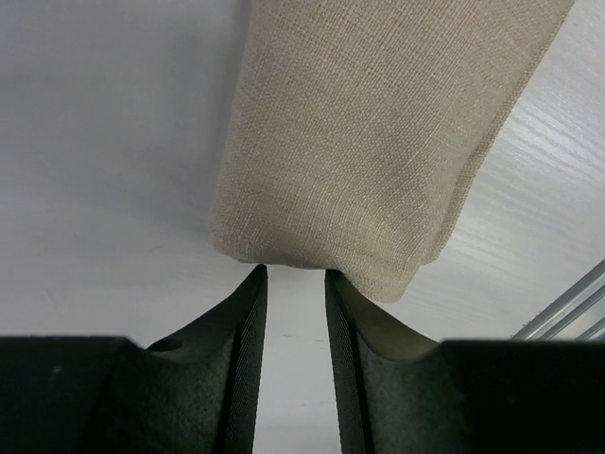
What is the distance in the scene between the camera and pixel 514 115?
141 mm

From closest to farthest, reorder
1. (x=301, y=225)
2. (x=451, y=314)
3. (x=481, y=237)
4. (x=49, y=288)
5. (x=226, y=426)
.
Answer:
(x=226, y=426)
(x=301, y=225)
(x=49, y=288)
(x=481, y=237)
(x=451, y=314)

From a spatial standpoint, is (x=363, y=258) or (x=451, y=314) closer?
(x=363, y=258)

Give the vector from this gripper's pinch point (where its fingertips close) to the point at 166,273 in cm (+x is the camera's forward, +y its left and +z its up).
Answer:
(1.0, 5.6, -0.2)

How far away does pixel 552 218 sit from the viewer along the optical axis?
17.6 cm

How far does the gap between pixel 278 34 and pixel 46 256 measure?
12.5 centimetres

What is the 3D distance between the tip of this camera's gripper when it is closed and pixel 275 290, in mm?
30

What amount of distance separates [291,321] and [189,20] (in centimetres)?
14.0

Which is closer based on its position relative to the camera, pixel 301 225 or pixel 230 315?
pixel 230 315

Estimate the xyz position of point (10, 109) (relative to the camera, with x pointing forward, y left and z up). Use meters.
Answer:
(0.112, 0.091, 0.036)

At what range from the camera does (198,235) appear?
0.150 metres

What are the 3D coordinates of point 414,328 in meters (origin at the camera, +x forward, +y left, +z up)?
(0.211, -0.063, -0.058)

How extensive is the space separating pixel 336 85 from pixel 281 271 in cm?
9.2

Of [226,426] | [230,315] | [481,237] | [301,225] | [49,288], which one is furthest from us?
[481,237]

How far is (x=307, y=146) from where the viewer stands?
111 mm

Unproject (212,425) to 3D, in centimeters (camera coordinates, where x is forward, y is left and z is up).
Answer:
(6.3, 1.6, -3.4)

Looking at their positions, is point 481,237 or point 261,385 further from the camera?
point 261,385

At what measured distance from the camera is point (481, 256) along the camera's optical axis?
0.184m

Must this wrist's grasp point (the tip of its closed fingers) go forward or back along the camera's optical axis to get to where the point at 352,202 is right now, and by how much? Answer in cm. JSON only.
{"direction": "back", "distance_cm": 2.7}

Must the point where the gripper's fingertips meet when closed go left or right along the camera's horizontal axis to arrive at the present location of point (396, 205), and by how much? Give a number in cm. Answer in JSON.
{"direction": "right", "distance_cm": 3.5}

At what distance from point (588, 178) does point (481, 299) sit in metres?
0.080

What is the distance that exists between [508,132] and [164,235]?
0.469 ft

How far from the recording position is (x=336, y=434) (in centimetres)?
27.6

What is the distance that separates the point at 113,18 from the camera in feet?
0.336

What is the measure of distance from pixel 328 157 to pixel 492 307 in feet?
0.512

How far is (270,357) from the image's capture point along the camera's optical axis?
205 mm

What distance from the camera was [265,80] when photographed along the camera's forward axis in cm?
10.2
